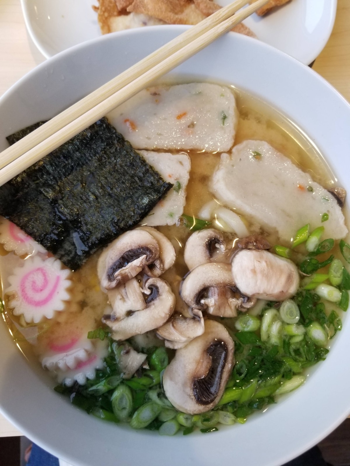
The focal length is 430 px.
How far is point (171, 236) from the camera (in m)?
0.225
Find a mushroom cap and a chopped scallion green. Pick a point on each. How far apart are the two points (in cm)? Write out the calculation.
Mushroom cap: at (200, 370), depth ≈ 20.5 cm
Chopped scallion green: at (194, 222), depth ≈ 22.6 cm
Gap in the image plane ≈ 7.1 cm
Depth gap = 22.6 - 20.5 = 2.1 cm
Distance = √(gap in the image plane² + depth gap²) = √(7.1² + 2.1²) = 7.4 cm
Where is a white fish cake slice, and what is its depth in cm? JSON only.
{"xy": [178, 118], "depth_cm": 23.1}
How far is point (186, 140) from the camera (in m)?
0.231
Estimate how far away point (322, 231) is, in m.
0.220
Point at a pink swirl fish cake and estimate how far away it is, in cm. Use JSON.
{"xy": [38, 289], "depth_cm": 21.2}
